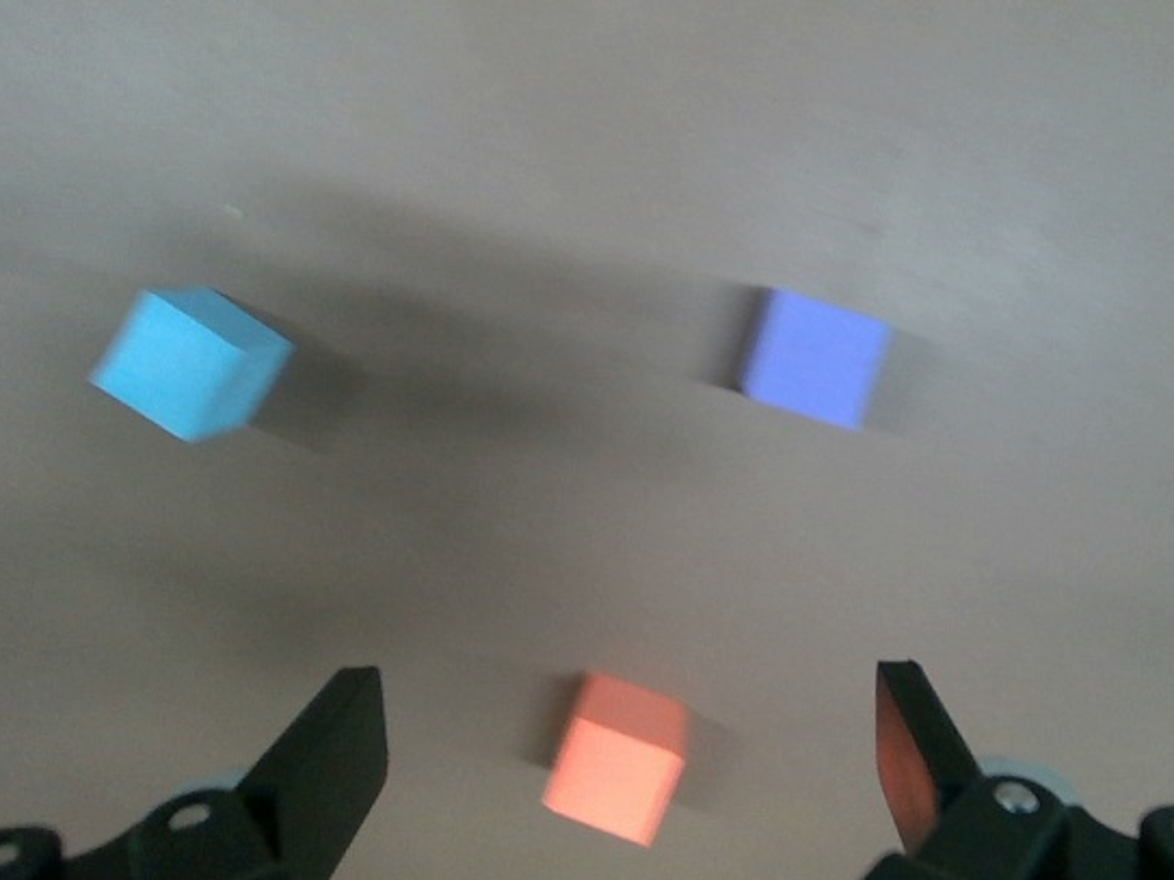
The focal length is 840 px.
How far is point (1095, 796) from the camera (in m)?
0.535
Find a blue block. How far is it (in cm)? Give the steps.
Location: (193, 362)
Edges: (126, 320), (260, 404)
Span in pixels = √((260 − 126)² + (404 − 320)²) = 158 px
Actual span ≈ 8.5 cm
Distance = focal length × actual span / span in pixels = 840 × 8.5 / 158 = 45.2 cm
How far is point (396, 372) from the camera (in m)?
0.506
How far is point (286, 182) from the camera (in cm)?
49.1
